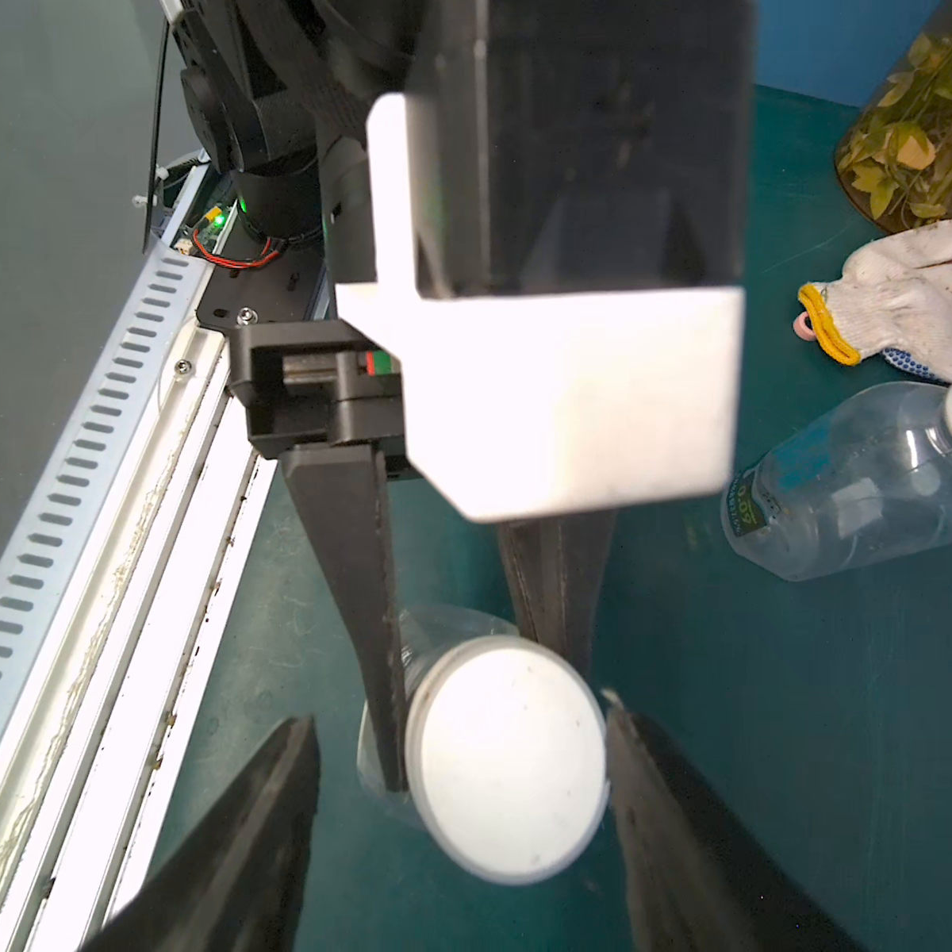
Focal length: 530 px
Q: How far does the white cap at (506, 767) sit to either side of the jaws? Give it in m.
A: right by 0.010 m
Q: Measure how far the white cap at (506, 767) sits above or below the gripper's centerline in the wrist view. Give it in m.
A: down by 0.010 m
